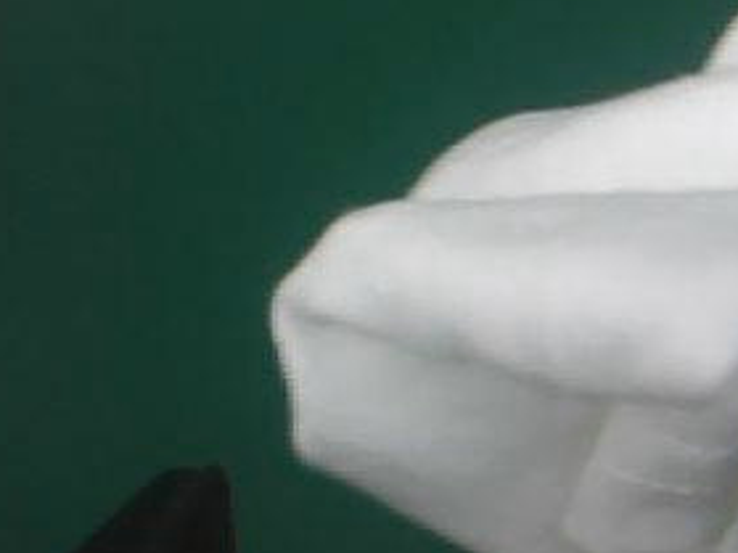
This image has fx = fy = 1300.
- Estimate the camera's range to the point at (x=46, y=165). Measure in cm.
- ~44.8 cm
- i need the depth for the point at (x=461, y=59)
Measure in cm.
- ~31.0 cm
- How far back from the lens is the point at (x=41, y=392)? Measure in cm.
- ~42.4 cm
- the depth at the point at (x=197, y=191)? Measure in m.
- ~0.380 m
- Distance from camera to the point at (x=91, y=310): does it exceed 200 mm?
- yes
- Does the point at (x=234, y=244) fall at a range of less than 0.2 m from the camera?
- no
